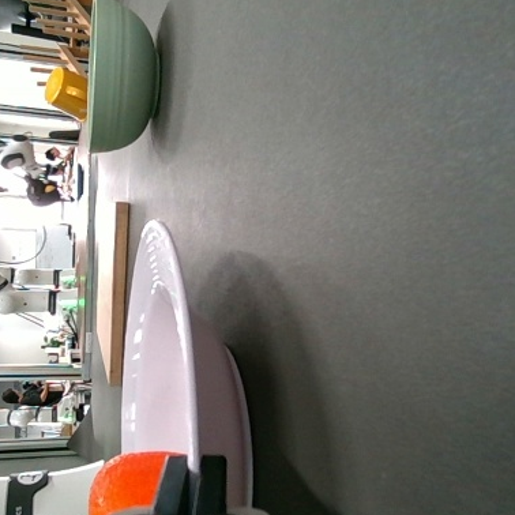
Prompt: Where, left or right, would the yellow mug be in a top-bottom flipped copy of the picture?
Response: left

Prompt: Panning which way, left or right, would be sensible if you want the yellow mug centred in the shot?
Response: left

